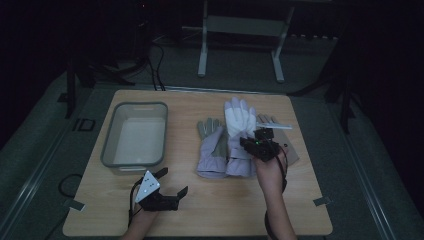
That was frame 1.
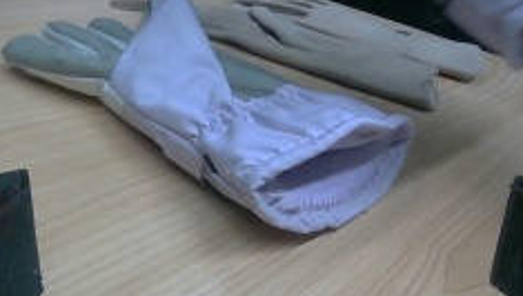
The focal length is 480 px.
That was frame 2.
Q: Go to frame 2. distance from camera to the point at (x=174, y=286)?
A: I'd estimate 17.1 centimeters.
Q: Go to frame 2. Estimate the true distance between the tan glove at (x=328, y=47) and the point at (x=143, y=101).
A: About 21.5 centimeters, straight-line.
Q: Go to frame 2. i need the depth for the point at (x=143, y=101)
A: It's 24.1 centimeters away.
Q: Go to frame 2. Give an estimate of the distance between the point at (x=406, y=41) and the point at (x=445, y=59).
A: My estimate is 4.2 centimeters.
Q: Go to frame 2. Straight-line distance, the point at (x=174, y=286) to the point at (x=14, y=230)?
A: Approximately 10.3 centimeters.
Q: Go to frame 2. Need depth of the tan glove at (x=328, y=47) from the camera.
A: 41.4 centimeters, roughly.
